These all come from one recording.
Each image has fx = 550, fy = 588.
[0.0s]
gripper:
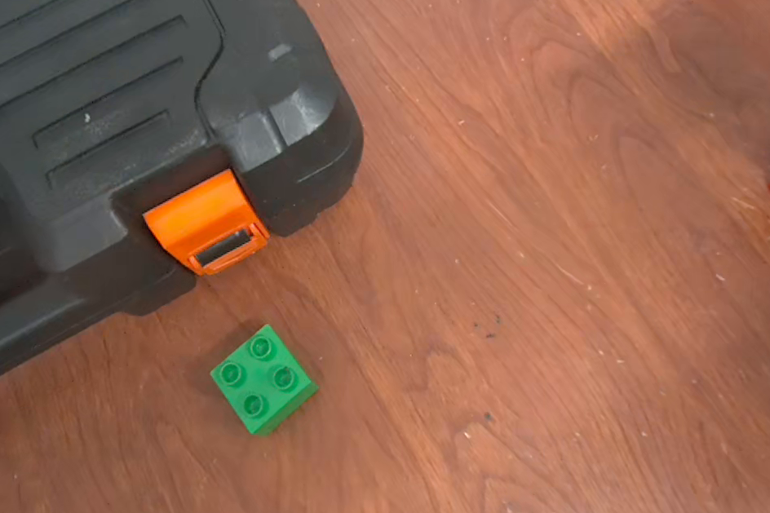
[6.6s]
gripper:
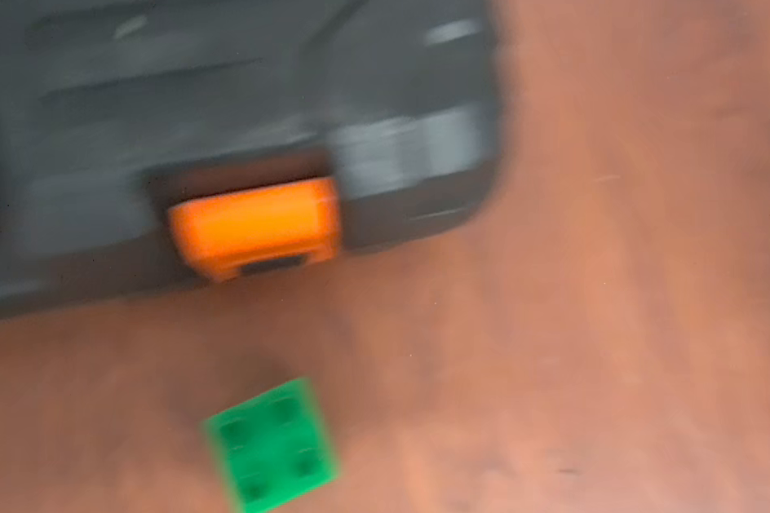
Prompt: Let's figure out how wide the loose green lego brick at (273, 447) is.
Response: 1.4 inches

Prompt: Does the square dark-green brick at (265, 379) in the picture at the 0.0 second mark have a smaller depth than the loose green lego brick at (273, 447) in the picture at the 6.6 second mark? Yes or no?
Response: no

